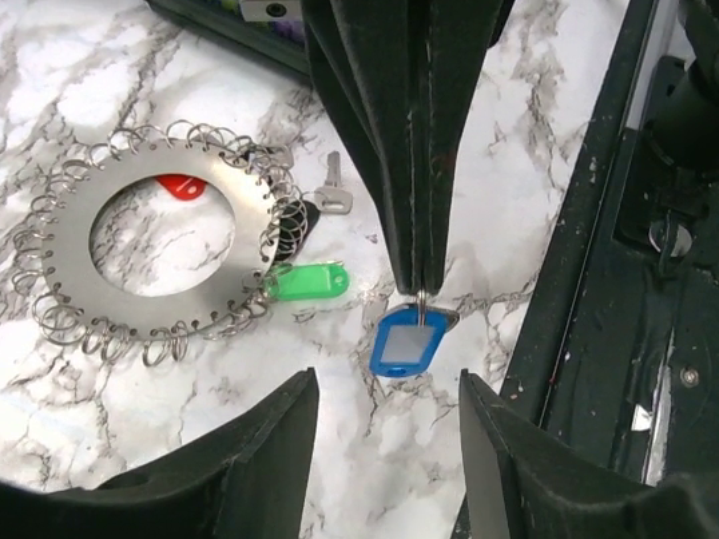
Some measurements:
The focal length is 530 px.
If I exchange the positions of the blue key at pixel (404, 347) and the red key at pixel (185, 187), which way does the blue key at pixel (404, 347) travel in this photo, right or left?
Left
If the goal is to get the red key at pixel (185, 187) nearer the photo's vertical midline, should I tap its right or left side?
Left
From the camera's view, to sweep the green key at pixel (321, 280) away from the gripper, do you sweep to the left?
Yes
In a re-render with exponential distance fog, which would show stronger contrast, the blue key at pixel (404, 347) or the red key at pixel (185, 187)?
The blue key
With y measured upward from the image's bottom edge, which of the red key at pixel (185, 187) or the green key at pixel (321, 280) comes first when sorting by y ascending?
The green key
